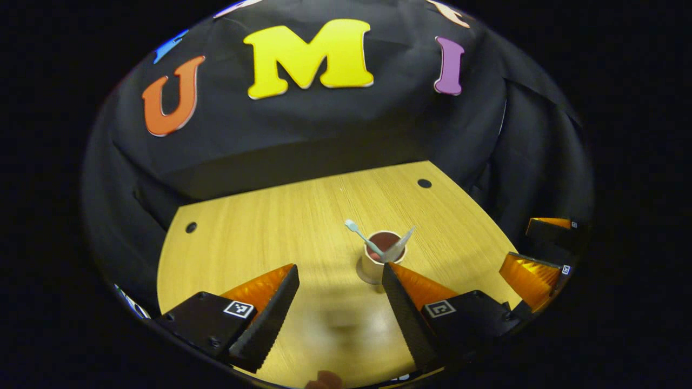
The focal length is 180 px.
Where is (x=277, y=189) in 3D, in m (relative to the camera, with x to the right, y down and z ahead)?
(-0.211, -0.031, 0.508)

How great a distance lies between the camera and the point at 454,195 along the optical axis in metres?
0.468

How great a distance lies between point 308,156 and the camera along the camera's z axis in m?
0.455

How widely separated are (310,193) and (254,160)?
19.2 cm

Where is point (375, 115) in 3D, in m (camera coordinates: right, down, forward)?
(0.080, -0.247, 0.402)

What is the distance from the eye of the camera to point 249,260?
0.350 m

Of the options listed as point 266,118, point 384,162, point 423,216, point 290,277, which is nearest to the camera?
point 290,277

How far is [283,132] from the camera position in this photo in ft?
1.248

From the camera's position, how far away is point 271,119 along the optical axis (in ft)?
1.140

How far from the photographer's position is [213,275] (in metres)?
0.309

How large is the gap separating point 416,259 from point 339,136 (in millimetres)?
389

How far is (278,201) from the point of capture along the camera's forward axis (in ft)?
1.554

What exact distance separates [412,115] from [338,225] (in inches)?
15.95

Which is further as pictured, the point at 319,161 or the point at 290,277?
the point at 319,161

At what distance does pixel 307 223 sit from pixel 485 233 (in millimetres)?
492

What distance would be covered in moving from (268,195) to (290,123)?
24.9 cm

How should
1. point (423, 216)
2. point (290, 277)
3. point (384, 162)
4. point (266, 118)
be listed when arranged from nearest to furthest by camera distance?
point (290, 277) → point (266, 118) → point (423, 216) → point (384, 162)

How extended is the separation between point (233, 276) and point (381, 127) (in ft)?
1.933

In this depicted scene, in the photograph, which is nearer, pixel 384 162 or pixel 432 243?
pixel 432 243

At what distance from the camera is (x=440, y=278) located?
11.47 inches

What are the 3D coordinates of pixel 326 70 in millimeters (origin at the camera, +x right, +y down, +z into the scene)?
(-41, -329, 289)

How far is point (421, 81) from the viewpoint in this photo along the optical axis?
1.108 feet
